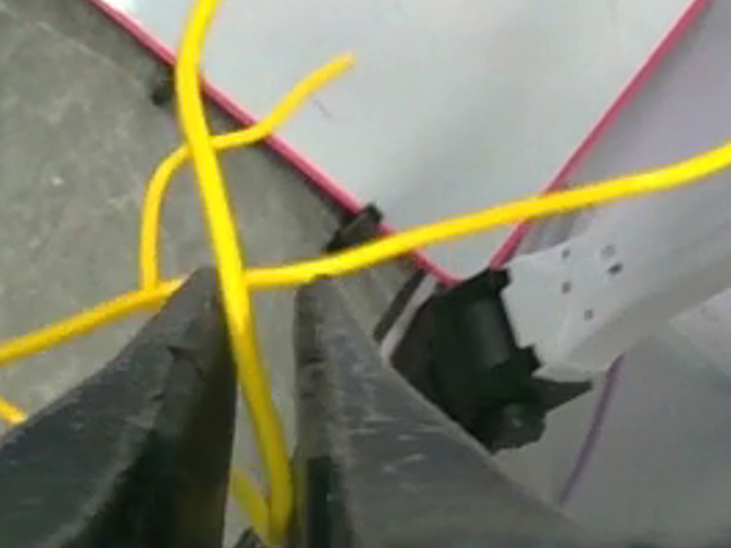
- nearest pick (the spot at [369, 23], the spot at [510, 372]): the spot at [510, 372]
- nearest pick (the spot at [53, 383], the spot at [461, 159]): the spot at [53, 383]
- nearest pick (the spot at [441, 485], the spot at [413, 170]): the spot at [441, 485]
- distance from the spot at [369, 23] to the spot at [366, 225]: 134 millimeters
- the spot at [366, 225] distance to camera: 787 millimeters
- the spot at [461, 159] ↔ the spot at [510, 372] distance: 197 millimeters
- estimated 3D distance, the spot at [441, 485] to the spot at [53, 383]: 593 millimeters
